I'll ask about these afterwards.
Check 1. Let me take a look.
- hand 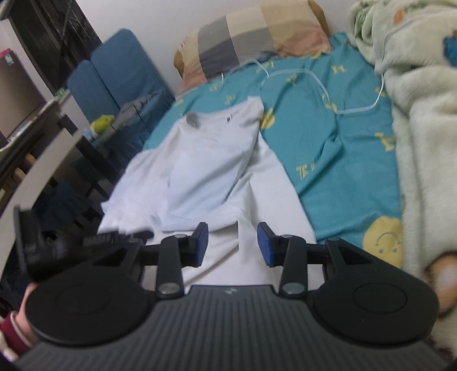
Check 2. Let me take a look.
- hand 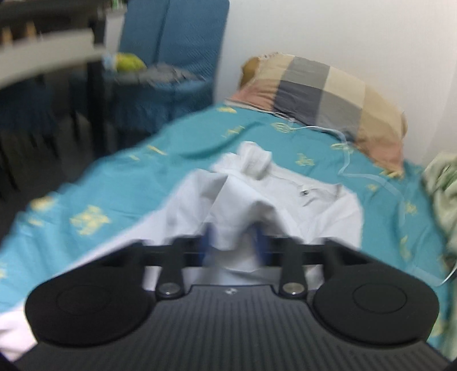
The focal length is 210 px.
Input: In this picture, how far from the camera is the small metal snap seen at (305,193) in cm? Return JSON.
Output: {"result_cm": 33.7}
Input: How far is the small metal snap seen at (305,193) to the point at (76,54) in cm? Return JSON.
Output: {"result_cm": 66.6}
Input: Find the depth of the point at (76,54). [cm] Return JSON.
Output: {"result_cm": 39.1}
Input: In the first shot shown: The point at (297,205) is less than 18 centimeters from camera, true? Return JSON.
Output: {"result": false}
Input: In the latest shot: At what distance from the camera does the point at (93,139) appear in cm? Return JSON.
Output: {"result_cm": 63.6}
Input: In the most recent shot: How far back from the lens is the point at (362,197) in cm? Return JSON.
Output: {"result_cm": 36.9}
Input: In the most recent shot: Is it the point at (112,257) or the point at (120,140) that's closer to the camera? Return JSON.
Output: {"result": "point at (112,257)"}
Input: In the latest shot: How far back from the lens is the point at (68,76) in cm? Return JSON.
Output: {"result_cm": 89.8}
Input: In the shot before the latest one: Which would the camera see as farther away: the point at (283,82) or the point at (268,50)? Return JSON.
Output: {"result": "point at (268,50)"}
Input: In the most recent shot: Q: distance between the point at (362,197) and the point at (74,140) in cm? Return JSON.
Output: {"result_cm": 156.6}
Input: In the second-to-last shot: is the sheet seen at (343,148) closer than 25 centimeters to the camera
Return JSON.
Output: {"result": false}
